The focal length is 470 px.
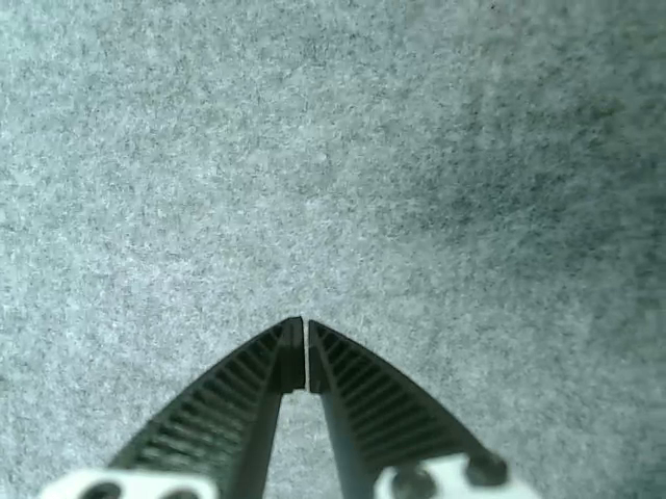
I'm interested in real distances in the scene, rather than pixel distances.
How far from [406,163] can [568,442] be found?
0.124 meters

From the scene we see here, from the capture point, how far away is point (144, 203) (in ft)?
0.699

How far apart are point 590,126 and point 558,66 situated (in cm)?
2.4

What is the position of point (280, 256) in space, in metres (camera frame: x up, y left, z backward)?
(-0.002, 0.022, -0.200)

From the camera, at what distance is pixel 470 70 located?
0.174 m

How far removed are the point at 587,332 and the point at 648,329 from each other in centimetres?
2.1

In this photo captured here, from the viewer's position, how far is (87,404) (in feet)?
0.769

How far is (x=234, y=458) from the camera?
82 millimetres

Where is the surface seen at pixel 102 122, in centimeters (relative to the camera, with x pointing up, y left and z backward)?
(5.8, 10.3, -21.3)

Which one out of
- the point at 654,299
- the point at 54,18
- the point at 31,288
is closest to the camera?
the point at 654,299

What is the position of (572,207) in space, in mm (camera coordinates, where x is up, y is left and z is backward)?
(16, -88, -172)

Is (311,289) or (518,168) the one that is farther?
(311,289)

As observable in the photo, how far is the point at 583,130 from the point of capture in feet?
0.551

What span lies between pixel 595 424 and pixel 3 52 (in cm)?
30.3

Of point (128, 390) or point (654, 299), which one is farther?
point (128, 390)

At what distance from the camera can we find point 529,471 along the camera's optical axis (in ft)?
0.605

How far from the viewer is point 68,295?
0.752 ft

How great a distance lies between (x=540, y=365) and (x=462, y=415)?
37 mm

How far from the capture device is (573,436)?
179 mm

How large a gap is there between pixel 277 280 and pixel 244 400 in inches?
4.16

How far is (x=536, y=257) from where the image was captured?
6.96 inches

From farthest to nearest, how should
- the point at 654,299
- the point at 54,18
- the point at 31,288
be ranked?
1. the point at 31,288
2. the point at 54,18
3. the point at 654,299

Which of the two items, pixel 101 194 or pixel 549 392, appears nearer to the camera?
pixel 549 392
